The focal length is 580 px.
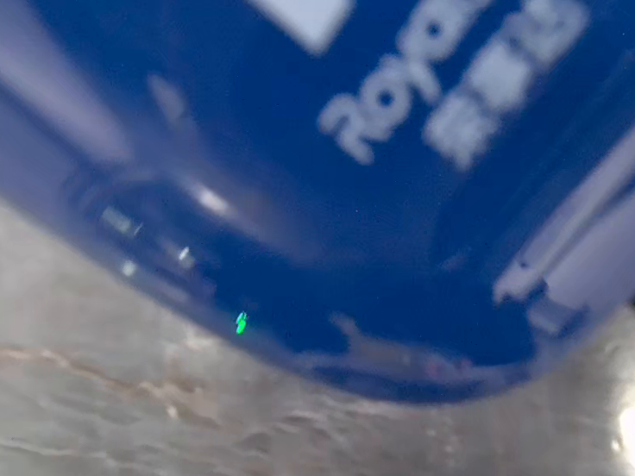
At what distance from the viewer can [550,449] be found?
70 millimetres

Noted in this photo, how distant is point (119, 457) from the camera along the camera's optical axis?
0.082m

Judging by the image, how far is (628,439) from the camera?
6.8 cm

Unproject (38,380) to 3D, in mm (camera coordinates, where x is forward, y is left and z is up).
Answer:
(80, 35, -18)

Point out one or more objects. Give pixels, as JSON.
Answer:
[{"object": "blue shaver", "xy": [210, 97]}, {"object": "tiny green lightning-bolt sign", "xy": [242, 322]}]

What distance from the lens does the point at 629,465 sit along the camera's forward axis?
0.226ft

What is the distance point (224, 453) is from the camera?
0.259ft

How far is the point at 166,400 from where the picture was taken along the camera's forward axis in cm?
7.8

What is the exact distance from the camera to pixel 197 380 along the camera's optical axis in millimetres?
76

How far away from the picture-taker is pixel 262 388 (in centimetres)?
7.5
